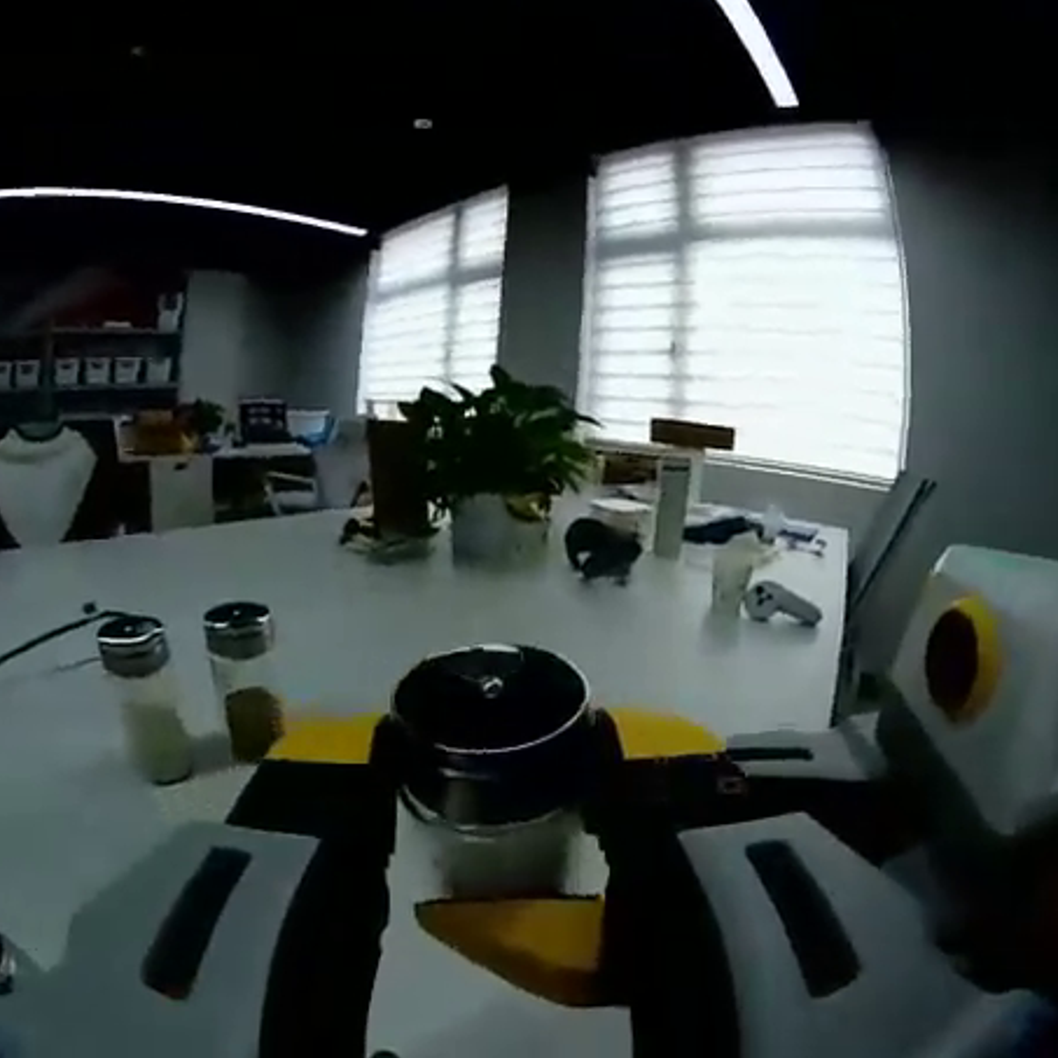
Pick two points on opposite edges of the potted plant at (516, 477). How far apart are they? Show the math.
Real size ≈ 31.6 cm
Endpoints: (486, 388), (540, 545)
Size in pixels = √((540 - 486)² + (545 - 388)²) = 166 px
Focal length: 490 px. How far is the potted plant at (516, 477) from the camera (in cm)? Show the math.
Depth = focal length × real size / size in pixels = 490 × 31.6 / 166 = 93.3 cm
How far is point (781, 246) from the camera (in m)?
1.818
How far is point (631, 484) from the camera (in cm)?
195.4
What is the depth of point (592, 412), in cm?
265.9
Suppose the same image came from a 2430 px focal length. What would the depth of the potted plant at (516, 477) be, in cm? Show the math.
Depth = focal length × real size / size in pixels = 2430 × 31.6 / 166 = 462.6 cm
